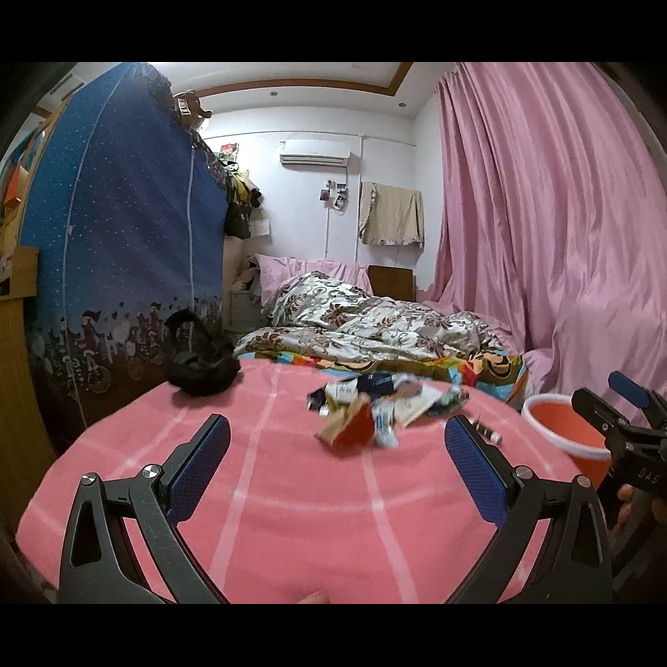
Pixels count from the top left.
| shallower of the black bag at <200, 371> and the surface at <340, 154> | black bag at <200, 371> |
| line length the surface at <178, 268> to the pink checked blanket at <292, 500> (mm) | 1232 |
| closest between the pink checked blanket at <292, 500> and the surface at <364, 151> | pink checked blanket at <292, 500> |
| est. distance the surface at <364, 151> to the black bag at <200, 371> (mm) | 3302 |
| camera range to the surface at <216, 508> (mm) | 144 |
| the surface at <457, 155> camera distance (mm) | 1435 |
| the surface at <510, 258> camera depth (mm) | 1188 |
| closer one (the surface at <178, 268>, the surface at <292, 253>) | surface at <178, 268> |
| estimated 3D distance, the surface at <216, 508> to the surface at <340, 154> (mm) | 3164 |
